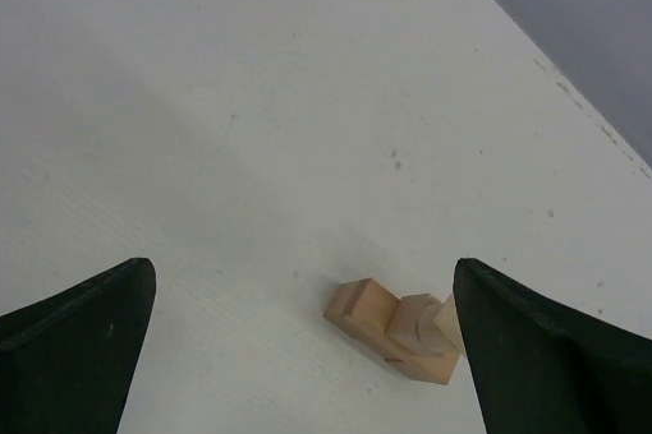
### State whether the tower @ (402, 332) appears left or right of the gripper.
Right

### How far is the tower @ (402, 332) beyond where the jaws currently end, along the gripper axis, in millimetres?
Approximately 76 mm

